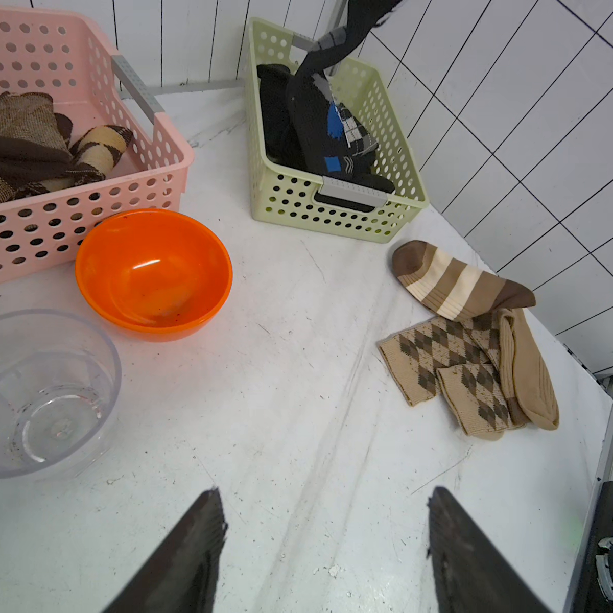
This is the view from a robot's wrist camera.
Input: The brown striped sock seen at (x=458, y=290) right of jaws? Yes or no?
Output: Yes.
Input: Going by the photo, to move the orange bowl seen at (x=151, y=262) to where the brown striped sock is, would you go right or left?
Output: Right.
